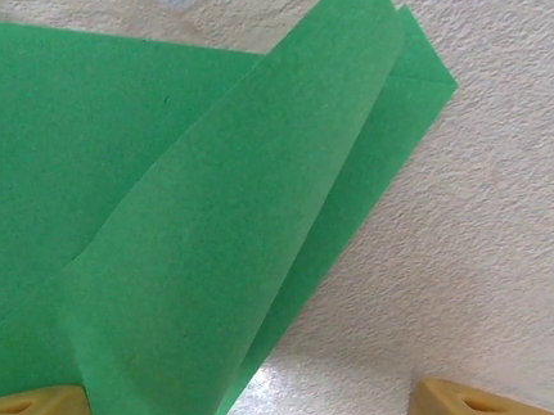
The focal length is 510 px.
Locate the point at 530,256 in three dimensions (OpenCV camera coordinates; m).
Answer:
(0.042, 0.008, 0.088)

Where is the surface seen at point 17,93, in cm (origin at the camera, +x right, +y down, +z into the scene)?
(-3.7, -1.6, 7.1)

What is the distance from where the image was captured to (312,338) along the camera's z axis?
0.089m

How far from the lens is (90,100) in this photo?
72mm

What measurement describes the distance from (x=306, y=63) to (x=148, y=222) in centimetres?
3.3

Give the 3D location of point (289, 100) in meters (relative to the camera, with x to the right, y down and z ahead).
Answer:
(0.002, -0.015, 0.071)

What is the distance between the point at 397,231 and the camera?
84mm

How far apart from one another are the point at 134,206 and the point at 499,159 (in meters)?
0.057

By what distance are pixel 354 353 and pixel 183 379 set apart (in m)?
0.030

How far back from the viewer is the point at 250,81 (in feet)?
0.230

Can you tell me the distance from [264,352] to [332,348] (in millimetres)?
12

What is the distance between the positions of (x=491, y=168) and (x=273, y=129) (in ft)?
0.119

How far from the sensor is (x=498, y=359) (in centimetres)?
9.3

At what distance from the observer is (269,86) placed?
7.0cm

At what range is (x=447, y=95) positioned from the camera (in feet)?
0.254

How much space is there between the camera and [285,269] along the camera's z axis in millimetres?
79

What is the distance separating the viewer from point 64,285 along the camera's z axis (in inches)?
3.15

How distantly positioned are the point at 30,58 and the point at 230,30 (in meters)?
0.029
